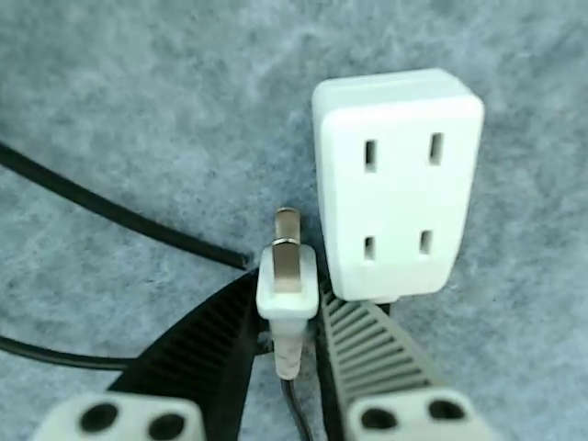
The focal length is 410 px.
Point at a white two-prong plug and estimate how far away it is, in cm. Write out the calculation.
Pixel: (287, 298)
Edge pixels: (256, 294), (318, 294)
Apparent size = 318 - 256 = 62 px
Actual size ≈ 1.5 cm
Depth = focal length × actual size / apparent size = 410 × 1.5 / 62 = 9.9 cm
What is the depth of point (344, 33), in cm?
7.9
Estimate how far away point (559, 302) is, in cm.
12.4
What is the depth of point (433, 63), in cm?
8.5
